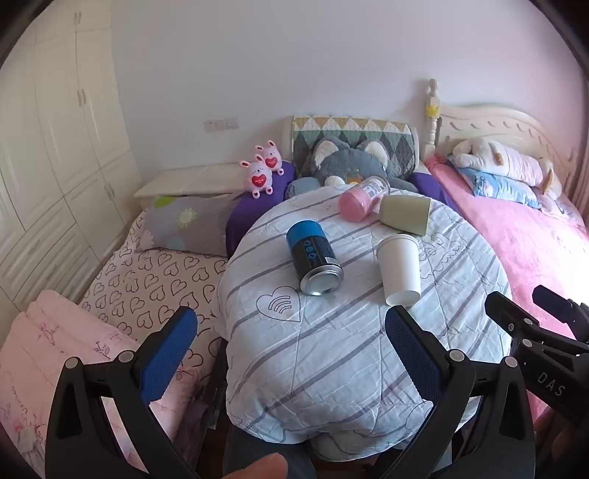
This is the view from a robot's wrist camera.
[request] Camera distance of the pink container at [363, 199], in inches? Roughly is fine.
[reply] It's 17 in away.
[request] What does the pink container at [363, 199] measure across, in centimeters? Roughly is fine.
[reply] I'd say 7 cm.
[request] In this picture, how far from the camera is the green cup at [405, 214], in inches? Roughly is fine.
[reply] It's 16 in away.
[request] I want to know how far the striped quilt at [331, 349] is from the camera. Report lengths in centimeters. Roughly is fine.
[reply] It's roughly 26 cm from the lens.
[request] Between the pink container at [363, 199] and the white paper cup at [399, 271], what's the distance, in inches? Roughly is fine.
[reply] Looks like 8 in.
